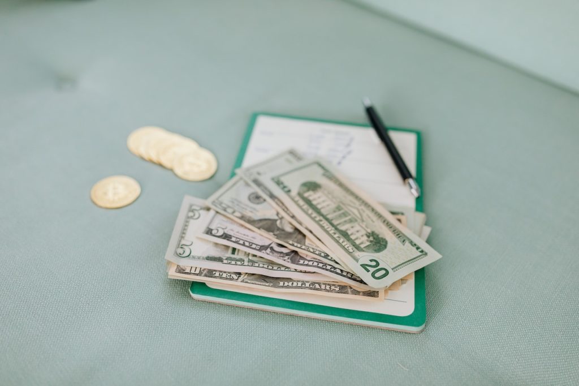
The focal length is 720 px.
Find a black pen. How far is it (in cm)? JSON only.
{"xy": [390, 148], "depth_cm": 60.7}
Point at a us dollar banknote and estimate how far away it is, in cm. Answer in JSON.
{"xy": [272, 282], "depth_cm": 51.1}
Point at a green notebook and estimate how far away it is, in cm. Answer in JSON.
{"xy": [364, 175], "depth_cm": 60.0}
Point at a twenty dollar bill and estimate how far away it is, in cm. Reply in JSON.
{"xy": [350, 223], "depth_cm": 54.7}
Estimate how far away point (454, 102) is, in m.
0.664
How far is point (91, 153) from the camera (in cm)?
61.5
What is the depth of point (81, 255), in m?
0.541
